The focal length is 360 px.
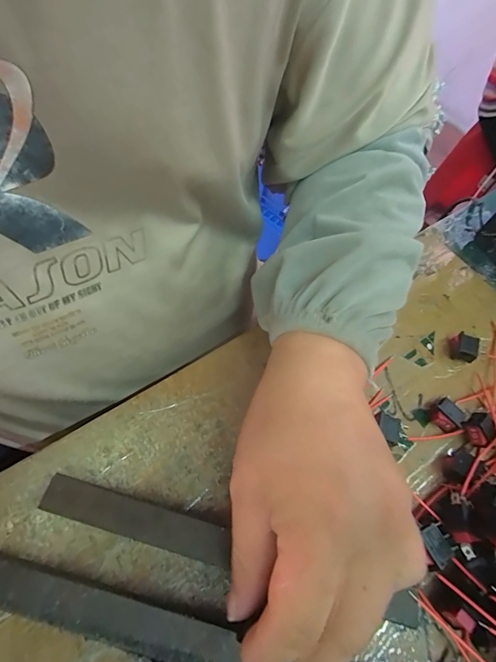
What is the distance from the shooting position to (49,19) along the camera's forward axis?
0.439 ft

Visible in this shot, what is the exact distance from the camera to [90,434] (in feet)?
0.778

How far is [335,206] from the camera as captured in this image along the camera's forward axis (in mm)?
233

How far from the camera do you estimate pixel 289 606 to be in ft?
0.428

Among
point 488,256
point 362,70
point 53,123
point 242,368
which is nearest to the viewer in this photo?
point 53,123

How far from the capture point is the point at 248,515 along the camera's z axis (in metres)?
0.164

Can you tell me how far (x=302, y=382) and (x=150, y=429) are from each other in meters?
0.122

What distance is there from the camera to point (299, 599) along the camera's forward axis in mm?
129

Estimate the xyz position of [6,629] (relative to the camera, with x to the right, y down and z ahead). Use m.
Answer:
(-0.126, 0.156, 0.186)

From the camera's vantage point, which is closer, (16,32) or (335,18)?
(16,32)

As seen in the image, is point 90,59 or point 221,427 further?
point 221,427

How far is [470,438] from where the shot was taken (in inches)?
10.08

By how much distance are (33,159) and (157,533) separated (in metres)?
0.209

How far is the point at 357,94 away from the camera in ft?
0.723

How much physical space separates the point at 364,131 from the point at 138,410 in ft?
0.795

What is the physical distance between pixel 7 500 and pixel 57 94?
221 mm

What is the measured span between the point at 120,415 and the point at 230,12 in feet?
0.753

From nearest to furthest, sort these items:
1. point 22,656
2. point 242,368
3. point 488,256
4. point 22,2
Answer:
point 22,2 → point 22,656 → point 242,368 → point 488,256

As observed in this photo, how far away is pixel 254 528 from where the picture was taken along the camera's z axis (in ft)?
0.526

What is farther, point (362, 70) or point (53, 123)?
point (362, 70)

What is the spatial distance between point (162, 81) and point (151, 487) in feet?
0.727

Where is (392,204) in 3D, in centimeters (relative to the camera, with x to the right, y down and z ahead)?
(9.7, -8.5, 24.0)

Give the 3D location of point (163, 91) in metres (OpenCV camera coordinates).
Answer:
(-0.038, -0.108, 0.161)
